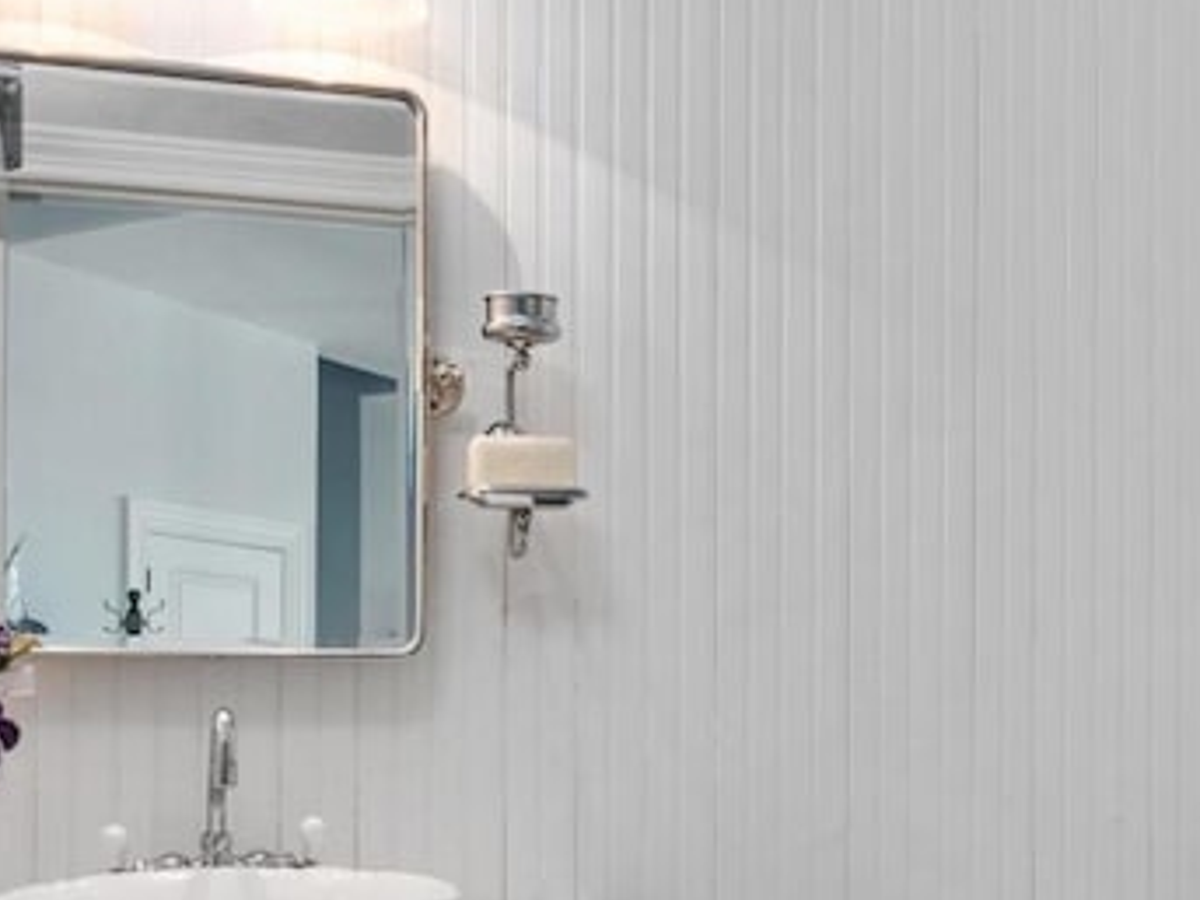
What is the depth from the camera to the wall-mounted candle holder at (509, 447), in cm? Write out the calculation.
Opposite edges: (492, 293), (526, 549)
Physical size across the line of sight: about 27.1 cm
Size in pixels = sqrt((526 - 492)^2 + (549 - 293)^2) = 258 px
Focal length: about 2030 px
Distance = focal length * physical size / size in pixels = 2030 * 27.1 / 258 = 213.2 cm
